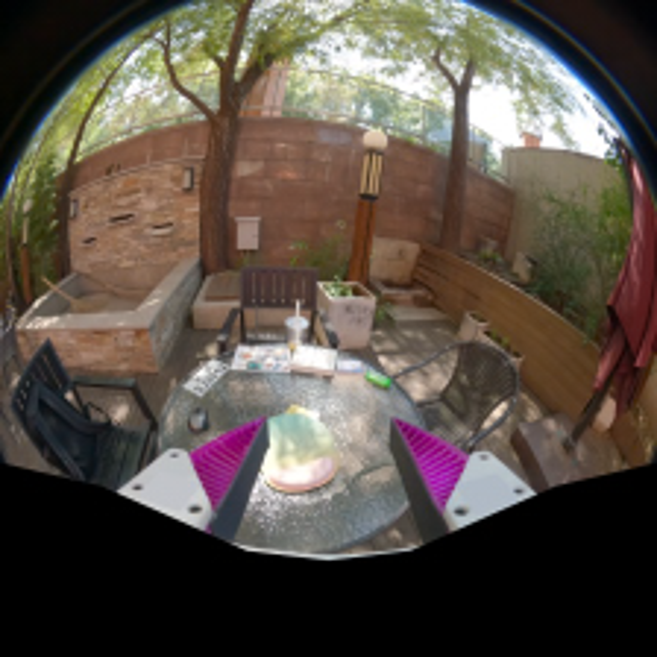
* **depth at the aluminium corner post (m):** Not visible
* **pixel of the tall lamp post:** <368, 200>
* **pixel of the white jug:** Not in this picture
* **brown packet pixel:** No brown packet visible
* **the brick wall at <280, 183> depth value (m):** 3.11
